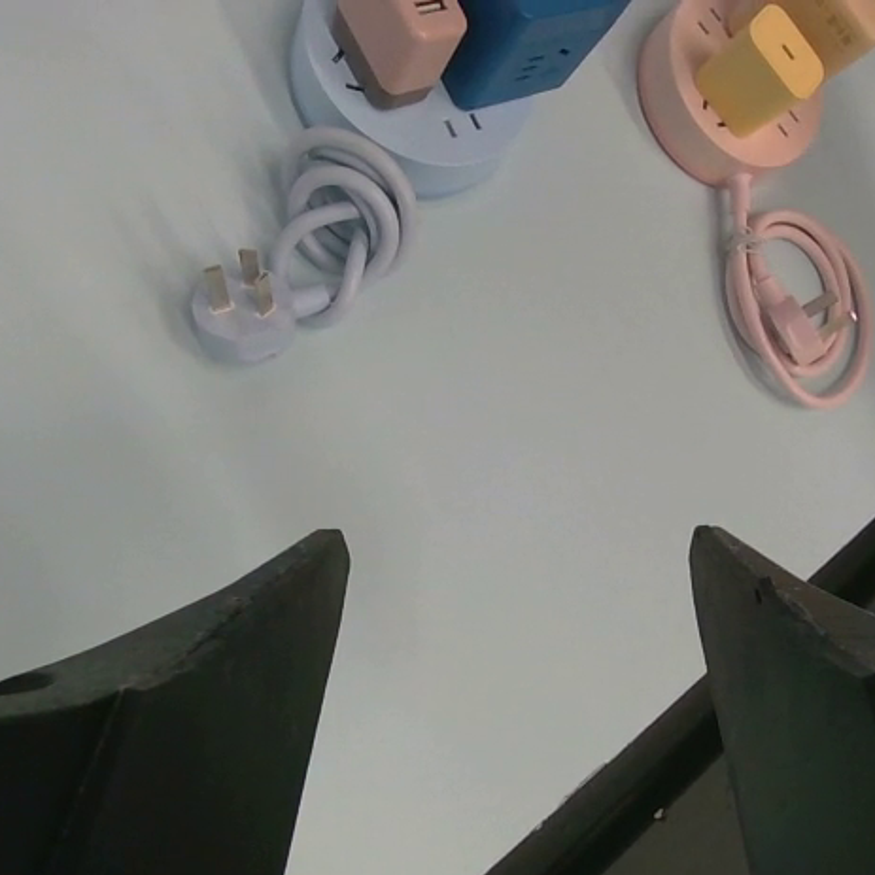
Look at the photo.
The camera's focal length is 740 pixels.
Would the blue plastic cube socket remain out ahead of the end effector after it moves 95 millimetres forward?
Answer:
Yes.
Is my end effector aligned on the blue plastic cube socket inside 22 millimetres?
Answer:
Yes.
